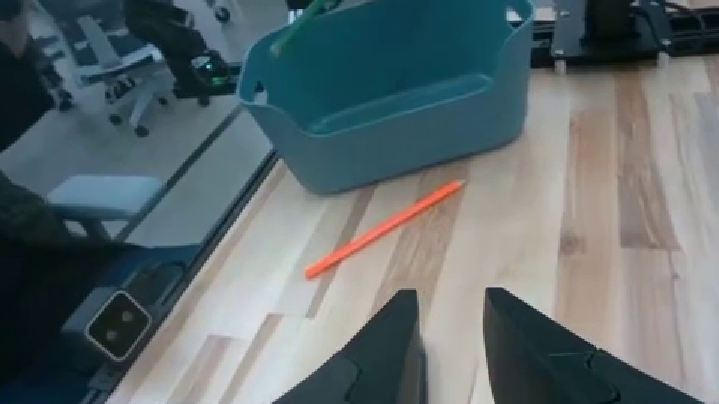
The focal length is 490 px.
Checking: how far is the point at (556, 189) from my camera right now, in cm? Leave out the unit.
41.2
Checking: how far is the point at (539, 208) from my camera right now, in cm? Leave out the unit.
40.1
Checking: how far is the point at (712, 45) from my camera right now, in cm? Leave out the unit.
49.3
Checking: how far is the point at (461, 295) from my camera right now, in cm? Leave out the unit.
35.8
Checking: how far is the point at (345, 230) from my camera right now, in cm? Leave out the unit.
45.3
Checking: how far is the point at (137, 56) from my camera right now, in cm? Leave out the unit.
280.4
